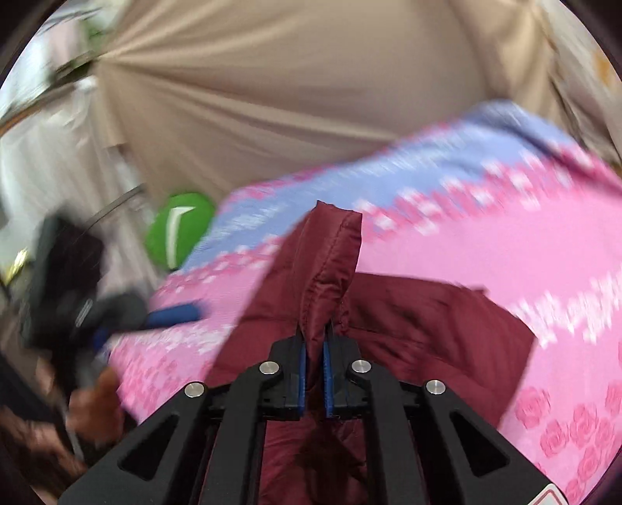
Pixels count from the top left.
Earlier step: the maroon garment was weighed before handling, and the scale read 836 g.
1. How far is the point at (515, 308) from me, looking through this camera?
18.4 centimetres
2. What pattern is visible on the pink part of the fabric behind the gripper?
A floral pattern with roses
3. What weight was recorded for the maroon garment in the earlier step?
The recorded weight of the maroon garment was 836 g.
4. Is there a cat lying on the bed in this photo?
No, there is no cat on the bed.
5. Give the 3D distance separating the beige curtain at (311, 97) and the point at (343, 385).
69.1 centimetres
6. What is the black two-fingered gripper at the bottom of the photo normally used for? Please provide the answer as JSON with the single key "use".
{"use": "grasping and holding objects"}
7. The beige curtain at (311, 97) and the bed cover at (486, 249): which of them is farther from the lens?
the beige curtain
